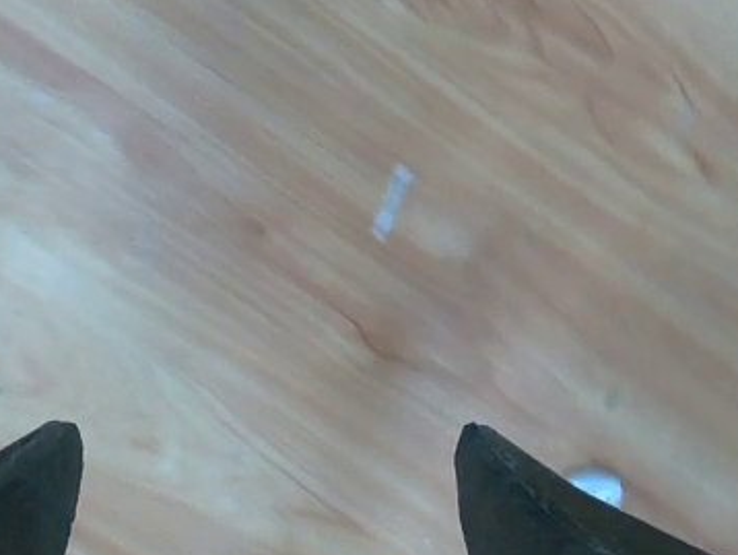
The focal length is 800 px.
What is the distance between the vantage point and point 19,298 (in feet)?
0.931

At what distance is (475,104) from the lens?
286mm

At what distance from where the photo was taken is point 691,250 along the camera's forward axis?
29.5 cm

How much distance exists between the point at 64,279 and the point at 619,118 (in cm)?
20.4

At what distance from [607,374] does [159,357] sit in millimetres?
163

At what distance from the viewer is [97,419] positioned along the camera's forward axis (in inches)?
11.38

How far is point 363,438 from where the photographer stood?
0.968 feet

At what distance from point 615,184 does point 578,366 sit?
65mm

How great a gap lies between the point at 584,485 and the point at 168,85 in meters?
0.208

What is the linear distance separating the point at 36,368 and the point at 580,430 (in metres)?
0.202

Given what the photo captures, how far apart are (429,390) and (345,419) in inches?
1.29

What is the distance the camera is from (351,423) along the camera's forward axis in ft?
0.966

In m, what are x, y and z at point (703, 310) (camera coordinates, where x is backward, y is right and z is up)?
(-0.297, 0.119, -0.012)

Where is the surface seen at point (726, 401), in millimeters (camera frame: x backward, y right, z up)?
(-301, 130, -46)

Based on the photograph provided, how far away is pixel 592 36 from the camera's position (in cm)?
28.6

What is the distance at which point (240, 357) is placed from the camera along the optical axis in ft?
0.951

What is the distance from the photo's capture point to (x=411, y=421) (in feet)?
0.969

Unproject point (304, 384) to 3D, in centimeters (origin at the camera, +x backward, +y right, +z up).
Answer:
(-29.2, -2.4, -4.0)
